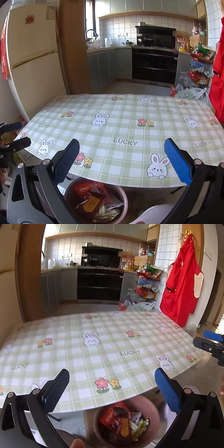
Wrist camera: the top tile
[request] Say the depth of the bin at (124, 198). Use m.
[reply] About 0.303 metres from the camera.
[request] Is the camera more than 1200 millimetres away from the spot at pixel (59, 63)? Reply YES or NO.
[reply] NO
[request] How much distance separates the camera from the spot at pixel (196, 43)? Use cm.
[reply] That's 107.3 centimetres.
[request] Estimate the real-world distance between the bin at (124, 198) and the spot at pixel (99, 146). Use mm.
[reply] roughly 232 millimetres
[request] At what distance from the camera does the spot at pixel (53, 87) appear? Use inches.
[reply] Its depth is about 32.6 inches.
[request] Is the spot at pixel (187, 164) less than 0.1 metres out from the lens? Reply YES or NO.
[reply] YES
